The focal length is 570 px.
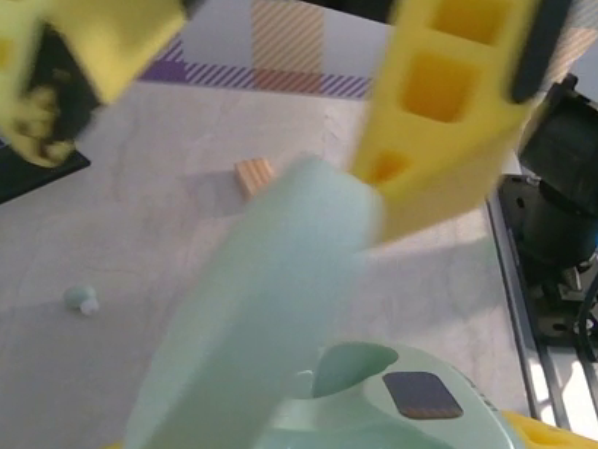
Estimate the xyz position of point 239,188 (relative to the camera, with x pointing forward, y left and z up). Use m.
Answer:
(0.539, 0.053, 0.033)

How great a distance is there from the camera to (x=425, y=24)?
85mm

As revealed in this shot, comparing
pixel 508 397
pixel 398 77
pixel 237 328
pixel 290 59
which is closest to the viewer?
pixel 237 328

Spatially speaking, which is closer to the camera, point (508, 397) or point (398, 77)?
point (398, 77)

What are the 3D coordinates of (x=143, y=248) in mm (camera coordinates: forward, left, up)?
(478, 125, -20)

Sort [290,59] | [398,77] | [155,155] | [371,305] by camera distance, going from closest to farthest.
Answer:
[398,77] < [371,305] < [155,155] < [290,59]

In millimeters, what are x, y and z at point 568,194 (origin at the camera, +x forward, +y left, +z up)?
(389, -190, 21)

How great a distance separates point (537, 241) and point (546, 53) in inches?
15.73

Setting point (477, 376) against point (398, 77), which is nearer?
point (398, 77)

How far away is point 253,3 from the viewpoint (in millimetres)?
690

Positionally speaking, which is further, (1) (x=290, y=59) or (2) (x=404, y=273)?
(1) (x=290, y=59)

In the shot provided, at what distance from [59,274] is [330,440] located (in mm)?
433

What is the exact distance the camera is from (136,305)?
0.434 metres

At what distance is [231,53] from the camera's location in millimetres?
735

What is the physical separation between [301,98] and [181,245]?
0.863 feet

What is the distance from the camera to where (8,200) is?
51.9cm

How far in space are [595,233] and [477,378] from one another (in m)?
0.149

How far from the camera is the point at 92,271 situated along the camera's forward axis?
458mm

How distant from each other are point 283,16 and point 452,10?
64.5 centimetres

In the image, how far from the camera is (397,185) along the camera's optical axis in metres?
0.085

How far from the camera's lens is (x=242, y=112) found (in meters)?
0.636

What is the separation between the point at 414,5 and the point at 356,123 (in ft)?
1.800

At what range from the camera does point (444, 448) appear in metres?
0.064
